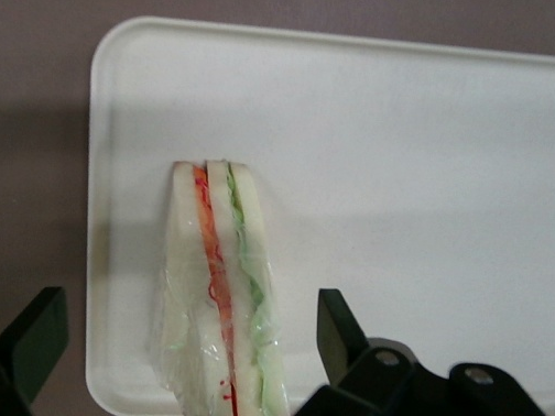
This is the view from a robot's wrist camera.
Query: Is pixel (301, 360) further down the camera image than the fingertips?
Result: yes
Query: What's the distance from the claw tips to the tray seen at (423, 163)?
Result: around 0.190 m
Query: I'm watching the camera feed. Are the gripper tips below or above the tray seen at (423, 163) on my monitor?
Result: below
